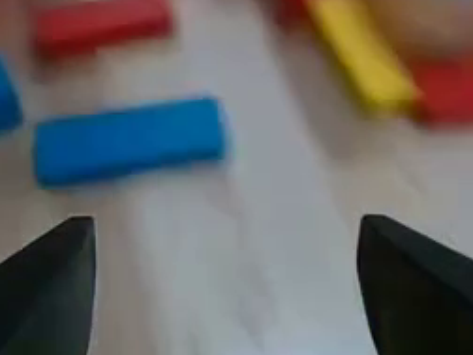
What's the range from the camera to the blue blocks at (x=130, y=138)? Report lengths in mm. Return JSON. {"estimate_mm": 287}
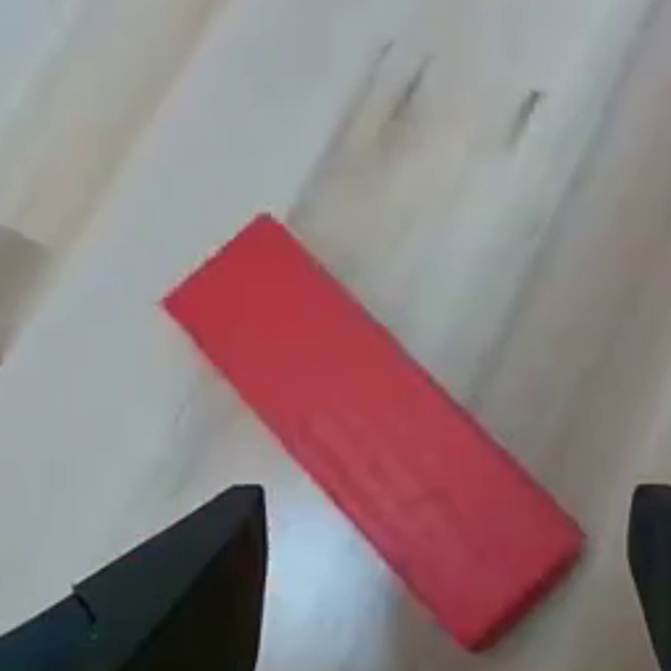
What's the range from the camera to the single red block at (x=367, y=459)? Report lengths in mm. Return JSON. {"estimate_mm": 157}
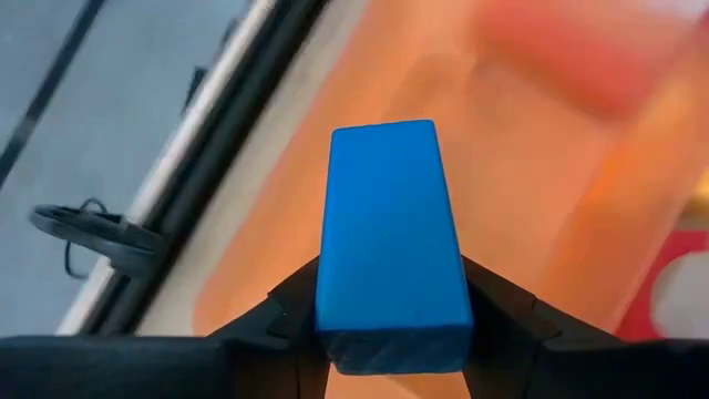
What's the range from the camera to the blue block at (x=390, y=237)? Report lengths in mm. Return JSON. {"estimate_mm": 80}
